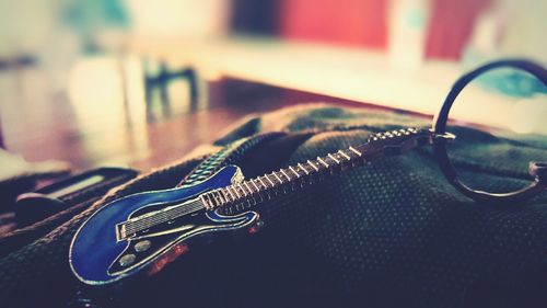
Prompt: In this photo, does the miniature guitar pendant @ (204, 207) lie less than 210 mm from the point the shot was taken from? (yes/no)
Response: yes

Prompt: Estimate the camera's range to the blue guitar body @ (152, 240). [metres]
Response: Roughly 0.084 m.

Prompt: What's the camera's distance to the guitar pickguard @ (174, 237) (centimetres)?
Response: 8.4 cm from the camera.

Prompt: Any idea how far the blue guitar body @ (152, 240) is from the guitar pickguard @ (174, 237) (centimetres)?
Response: About 0.3 cm apart.

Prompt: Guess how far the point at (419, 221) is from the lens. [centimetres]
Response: The camera is 9.1 cm from the point at (419, 221).

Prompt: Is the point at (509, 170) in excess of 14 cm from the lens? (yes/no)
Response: no

